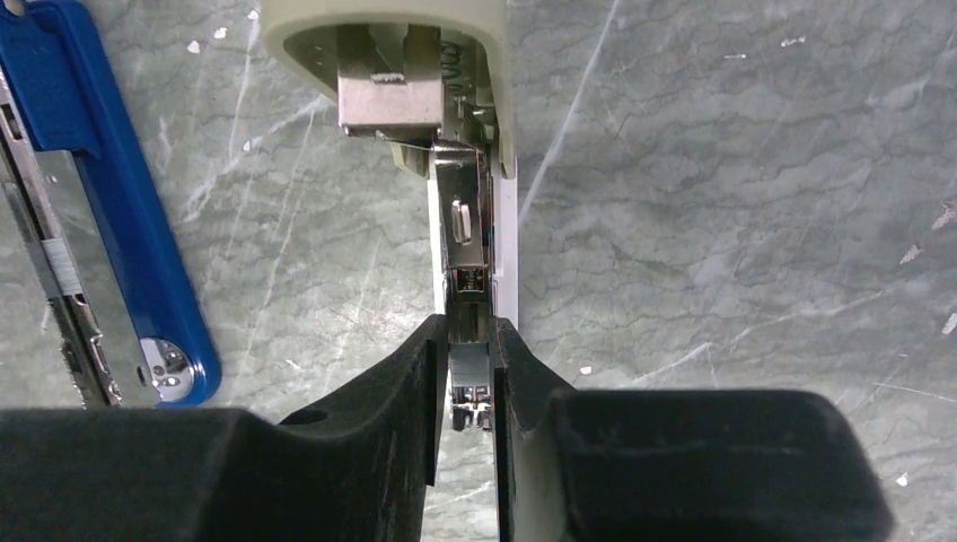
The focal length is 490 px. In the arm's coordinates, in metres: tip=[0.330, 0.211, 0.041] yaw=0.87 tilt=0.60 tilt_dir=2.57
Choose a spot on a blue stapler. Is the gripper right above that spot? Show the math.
Blue stapler: pixel (90, 219)
Going straight down, the gripper lands at: (468, 330)
Offset right in the picture: about -0.131 m
Offset up in the picture: about 0.030 m
Picture right, in the arm's axes = (cos(yaw), sin(yaw)) = (cos(0.87), sin(0.87)) = (0.645, 0.764)
Picture up, in the arm's axes = (-sin(yaw), cos(yaw)) = (-0.764, 0.645)
Move = offset right * picture right + offset up * picture up = -0.131 * (0.645, 0.764) + 0.030 * (-0.764, 0.645) = (-0.107, -0.081) m
Target = tip + move = (0.330, 0.211) + (-0.107, -0.081) = (0.223, 0.130) m
Length of the move = sqrt((-0.107)^2 + (-0.081)^2) = 0.134 m
Lined up (within 0.02 m)? 0.134 >= 0.02, so no
